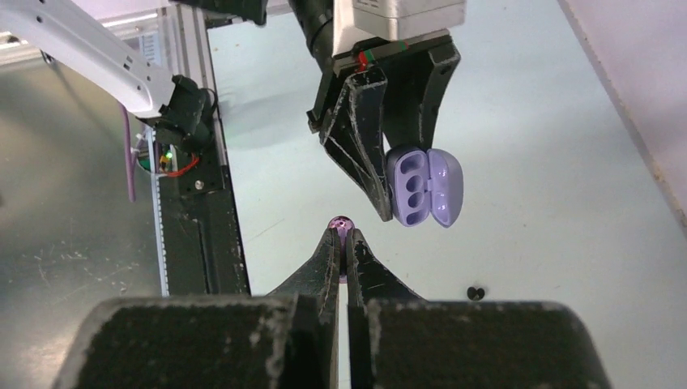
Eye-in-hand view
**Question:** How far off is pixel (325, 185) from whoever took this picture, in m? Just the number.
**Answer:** 0.591

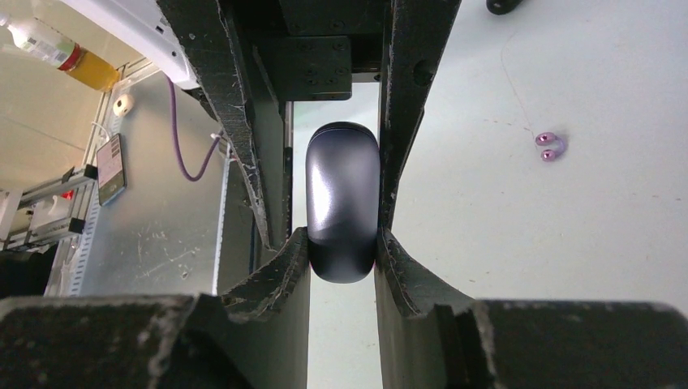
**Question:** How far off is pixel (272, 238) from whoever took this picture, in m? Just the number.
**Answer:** 0.155

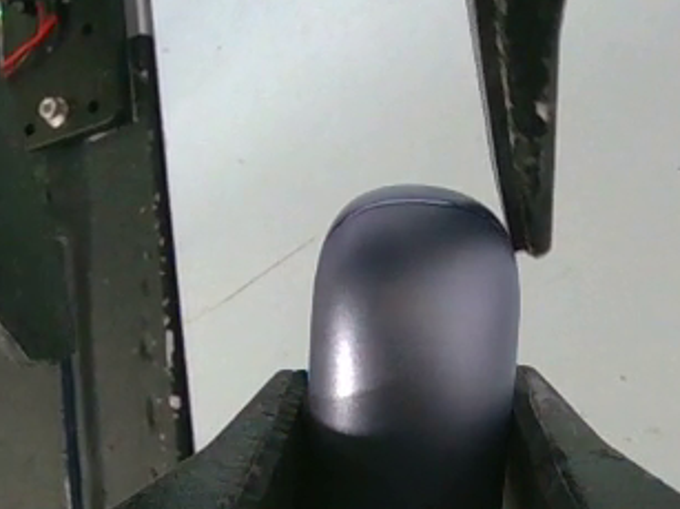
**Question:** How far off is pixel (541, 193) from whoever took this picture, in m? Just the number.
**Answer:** 0.123

